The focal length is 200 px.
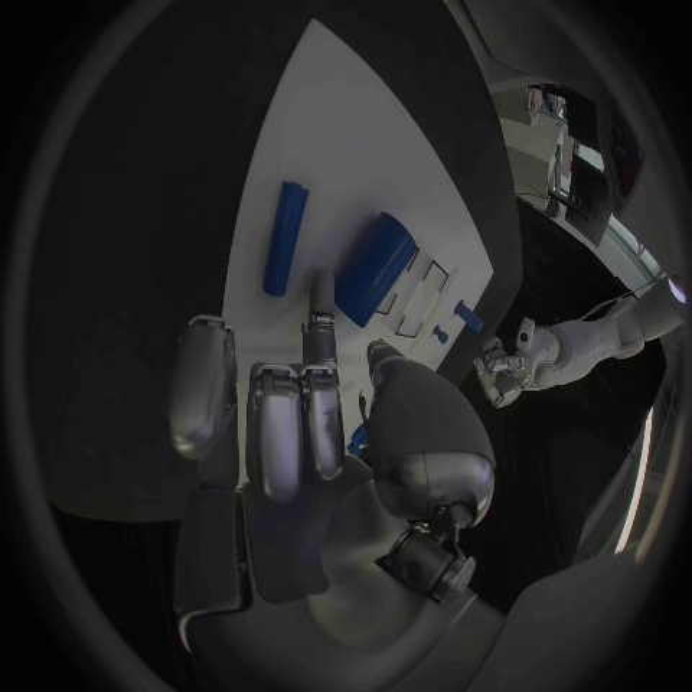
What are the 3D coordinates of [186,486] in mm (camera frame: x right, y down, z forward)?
(-185, 136, 165)

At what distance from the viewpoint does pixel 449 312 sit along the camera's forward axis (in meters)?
0.255

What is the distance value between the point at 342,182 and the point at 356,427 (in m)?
0.278

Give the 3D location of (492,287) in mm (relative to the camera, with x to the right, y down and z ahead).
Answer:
(321, -99, 333)

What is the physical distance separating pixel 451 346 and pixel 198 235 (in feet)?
1.357

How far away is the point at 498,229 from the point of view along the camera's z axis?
0.233 metres

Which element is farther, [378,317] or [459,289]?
[459,289]

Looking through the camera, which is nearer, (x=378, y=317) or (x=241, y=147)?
(x=241, y=147)

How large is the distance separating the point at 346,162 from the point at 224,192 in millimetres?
72

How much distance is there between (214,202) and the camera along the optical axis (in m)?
0.079

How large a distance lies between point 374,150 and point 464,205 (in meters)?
0.136

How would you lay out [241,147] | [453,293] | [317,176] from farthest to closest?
[453,293] > [317,176] > [241,147]

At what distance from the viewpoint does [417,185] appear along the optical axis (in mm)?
130

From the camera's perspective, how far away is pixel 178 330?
0.100m

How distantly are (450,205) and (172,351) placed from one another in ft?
0.852

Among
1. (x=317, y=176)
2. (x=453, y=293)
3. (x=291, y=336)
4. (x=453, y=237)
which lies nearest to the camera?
(x=317, y=176)

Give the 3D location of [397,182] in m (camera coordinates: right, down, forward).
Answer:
(0.042, -0.097, 0.122)

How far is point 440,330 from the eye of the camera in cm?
24.9

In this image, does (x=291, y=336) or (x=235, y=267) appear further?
(x=291, y=336)

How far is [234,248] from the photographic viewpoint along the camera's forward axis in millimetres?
94

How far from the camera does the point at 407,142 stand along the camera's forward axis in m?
0.108

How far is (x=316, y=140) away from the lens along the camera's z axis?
8.5 centimetres

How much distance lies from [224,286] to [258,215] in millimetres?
40
